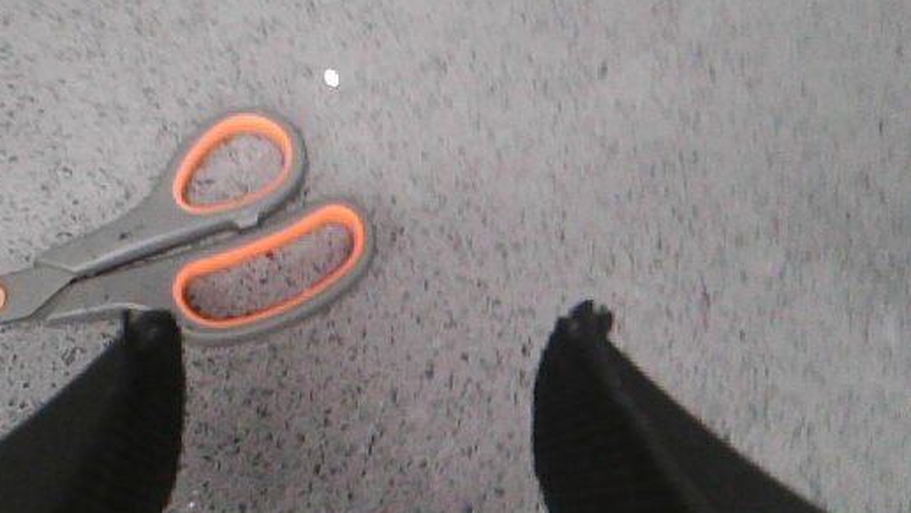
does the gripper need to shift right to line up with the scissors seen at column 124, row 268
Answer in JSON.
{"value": false}

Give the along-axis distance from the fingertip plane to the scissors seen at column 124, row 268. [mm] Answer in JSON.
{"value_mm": 147}

